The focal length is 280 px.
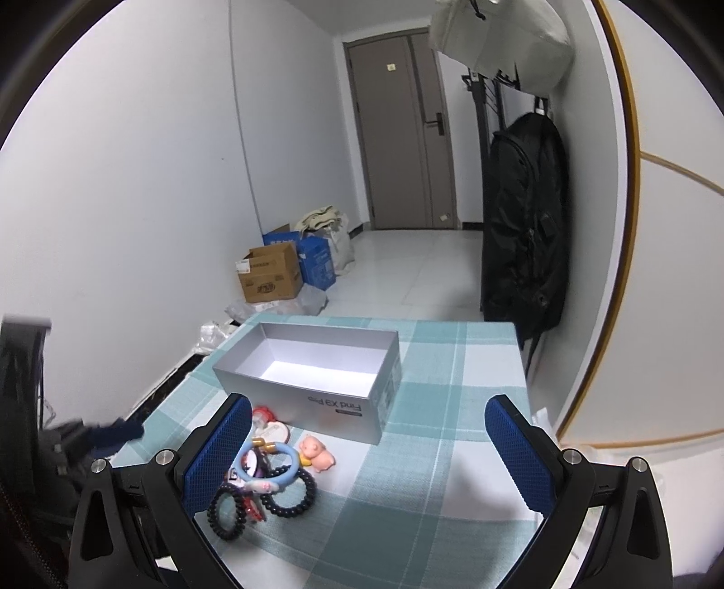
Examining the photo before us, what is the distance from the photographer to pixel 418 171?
220.5 cm

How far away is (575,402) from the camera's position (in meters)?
0.37

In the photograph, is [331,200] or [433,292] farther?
[331,200]

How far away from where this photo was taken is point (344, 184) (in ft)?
7.28

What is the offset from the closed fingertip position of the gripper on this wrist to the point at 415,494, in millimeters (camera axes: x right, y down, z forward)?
(34, 101, 51)

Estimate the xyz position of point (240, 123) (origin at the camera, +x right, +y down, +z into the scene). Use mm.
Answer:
(-664, -973, 1066)

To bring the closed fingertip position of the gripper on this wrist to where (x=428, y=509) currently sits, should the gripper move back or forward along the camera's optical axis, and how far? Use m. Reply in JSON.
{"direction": "forward", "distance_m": 0.037}

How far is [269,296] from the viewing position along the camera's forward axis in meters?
1.21

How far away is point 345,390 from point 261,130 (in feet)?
5.08

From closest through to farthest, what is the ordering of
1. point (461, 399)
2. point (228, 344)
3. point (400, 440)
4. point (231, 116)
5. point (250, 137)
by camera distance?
point (400, 440) < point (461, 399) < point (228, 344) < point (231, 116) < point (250, 137)

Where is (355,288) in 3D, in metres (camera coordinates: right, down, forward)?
(-0.080, -0.144, 1.540)

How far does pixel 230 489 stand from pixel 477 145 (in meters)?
2.52

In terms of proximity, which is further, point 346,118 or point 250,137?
point 346,118

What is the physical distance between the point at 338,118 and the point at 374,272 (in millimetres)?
1487

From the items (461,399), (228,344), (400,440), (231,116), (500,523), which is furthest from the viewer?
(231,116)

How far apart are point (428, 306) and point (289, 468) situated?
3.694 ft

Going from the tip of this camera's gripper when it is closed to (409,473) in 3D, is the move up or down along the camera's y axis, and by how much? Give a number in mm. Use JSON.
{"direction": "down", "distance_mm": 92}

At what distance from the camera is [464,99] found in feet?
5.58

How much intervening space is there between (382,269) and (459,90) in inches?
67.05

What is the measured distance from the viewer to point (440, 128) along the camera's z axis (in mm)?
1924

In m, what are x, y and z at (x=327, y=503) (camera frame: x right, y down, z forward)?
(-0.033, 0.148, 0.181)

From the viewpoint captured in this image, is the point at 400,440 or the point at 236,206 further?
the point at 236,206

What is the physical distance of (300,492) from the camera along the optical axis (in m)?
0.19

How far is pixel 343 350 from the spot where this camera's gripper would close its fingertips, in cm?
18.7

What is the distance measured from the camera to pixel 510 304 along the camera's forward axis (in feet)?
1.56

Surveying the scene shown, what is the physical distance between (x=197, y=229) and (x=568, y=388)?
1.33 m

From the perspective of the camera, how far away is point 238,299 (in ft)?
4.13
